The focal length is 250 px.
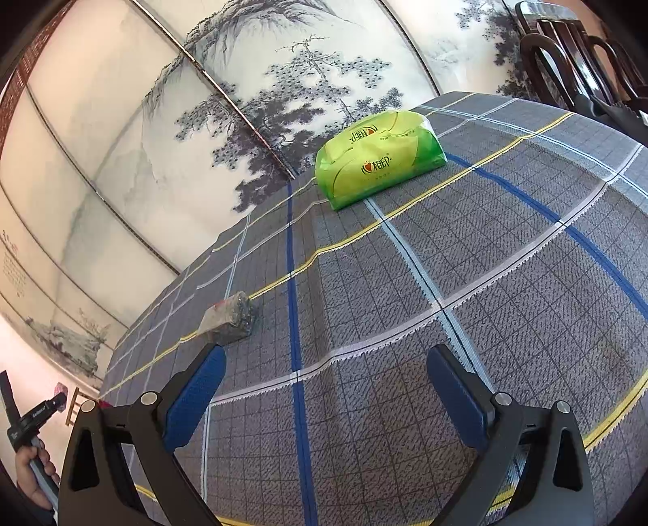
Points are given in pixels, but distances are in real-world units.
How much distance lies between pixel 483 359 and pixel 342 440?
0.269 feet

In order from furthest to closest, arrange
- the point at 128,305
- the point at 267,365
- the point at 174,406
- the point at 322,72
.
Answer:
the point at 128,305, the point at 322,72, the point at 267,365, the point at 174,406

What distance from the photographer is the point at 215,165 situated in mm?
548

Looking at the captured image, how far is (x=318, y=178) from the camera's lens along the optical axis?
0.820 ft

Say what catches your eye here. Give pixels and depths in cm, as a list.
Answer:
- green packet [379,160]: 22.0 cm
- grey snack block [229,320]: 20.8 cm

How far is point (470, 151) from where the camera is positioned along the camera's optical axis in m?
0.21

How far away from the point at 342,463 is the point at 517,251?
0.15m

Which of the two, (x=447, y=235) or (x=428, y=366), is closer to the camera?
(x=428, y=366)

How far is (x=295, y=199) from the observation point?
0.38 m

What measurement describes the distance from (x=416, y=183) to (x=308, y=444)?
238 millimetres

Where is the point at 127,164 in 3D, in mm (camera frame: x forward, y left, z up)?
(485, 555, 307)

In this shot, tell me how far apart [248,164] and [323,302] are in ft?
1.70

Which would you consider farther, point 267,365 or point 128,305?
point 128,305

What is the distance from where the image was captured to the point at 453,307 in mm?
126

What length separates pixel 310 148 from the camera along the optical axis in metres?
0.56

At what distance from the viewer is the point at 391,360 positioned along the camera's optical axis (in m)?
0.13

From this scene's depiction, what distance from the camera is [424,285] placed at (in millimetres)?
147

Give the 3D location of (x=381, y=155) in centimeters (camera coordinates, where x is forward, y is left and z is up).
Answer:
(21.8, -5.4, 11.5)
